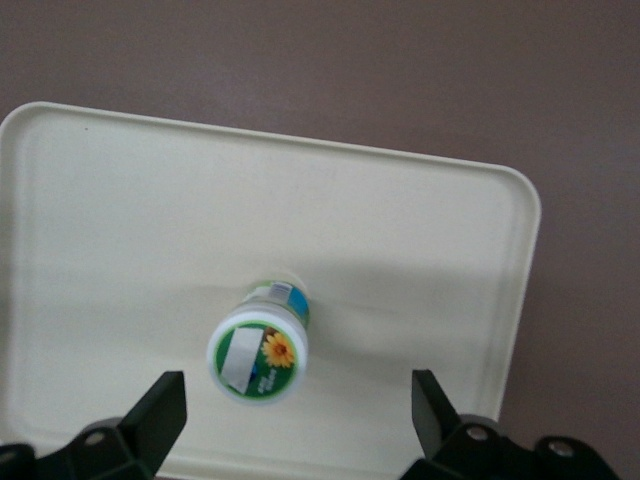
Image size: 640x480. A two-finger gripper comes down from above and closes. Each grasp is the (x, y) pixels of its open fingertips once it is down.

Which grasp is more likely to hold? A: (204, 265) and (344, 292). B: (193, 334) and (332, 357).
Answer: B

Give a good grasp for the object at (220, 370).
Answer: [[206, 316], [323, 362]]

